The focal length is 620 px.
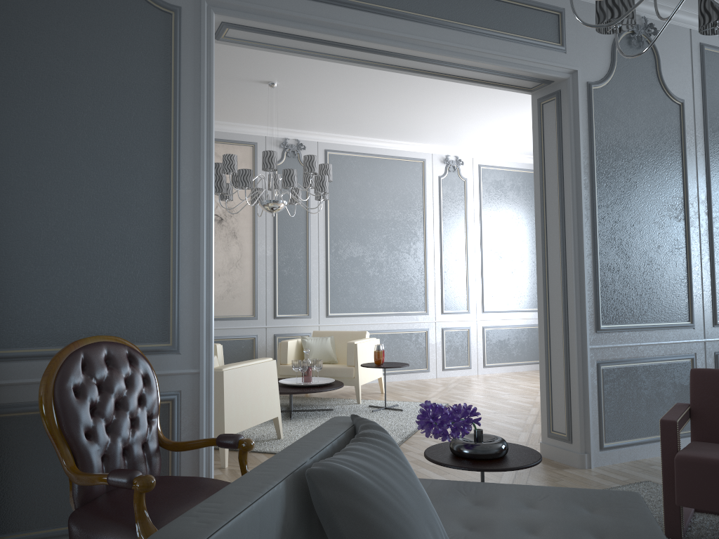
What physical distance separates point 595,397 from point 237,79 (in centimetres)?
360

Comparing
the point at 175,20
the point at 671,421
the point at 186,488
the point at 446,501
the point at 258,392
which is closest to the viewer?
the point at 446,501

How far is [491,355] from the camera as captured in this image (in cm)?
763

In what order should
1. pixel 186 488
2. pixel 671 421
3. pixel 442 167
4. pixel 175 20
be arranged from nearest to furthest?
pixel 186 488, pixel 671 421, pixel 175 20, pixel 442 167

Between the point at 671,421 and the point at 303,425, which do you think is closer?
the point at 671,421

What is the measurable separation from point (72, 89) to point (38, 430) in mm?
1297

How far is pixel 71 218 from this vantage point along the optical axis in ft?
7.83

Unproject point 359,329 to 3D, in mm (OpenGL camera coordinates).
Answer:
(4, -785, -6889)

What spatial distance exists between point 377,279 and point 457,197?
4.89 ft

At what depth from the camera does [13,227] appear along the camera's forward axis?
2.30 meters

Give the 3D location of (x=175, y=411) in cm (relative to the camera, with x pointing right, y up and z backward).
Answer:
(-74, -61, -249)

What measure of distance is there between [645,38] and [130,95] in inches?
120

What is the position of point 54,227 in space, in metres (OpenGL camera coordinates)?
(-1.16, 0.12, -2.36)

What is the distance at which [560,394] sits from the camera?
11.7 feet

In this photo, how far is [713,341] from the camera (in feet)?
12.9

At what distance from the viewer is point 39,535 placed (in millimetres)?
2263

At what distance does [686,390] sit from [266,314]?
3.98 m

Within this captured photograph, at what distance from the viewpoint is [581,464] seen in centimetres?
342

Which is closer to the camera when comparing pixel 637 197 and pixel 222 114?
pixel 637 197

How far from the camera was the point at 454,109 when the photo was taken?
5.96 meters

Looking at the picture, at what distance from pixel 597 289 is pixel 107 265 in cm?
258

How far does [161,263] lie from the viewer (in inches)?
99.1

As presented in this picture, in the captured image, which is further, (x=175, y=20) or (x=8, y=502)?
(x=175, y=20)
